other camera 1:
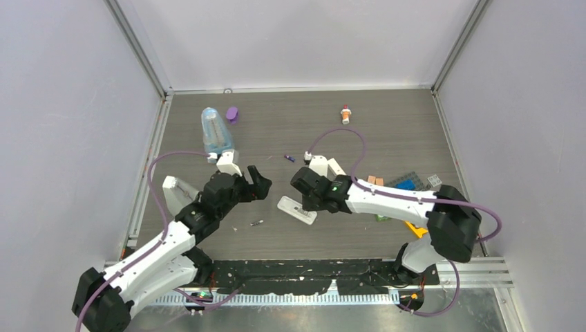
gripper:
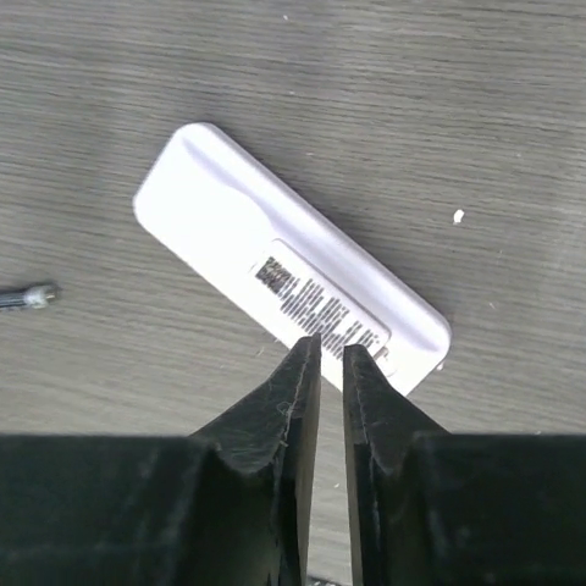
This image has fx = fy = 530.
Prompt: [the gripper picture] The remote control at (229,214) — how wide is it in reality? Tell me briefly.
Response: Just about 4.9 cm.

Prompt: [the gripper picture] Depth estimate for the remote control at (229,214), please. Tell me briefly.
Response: Estimated at 19.5 cm.

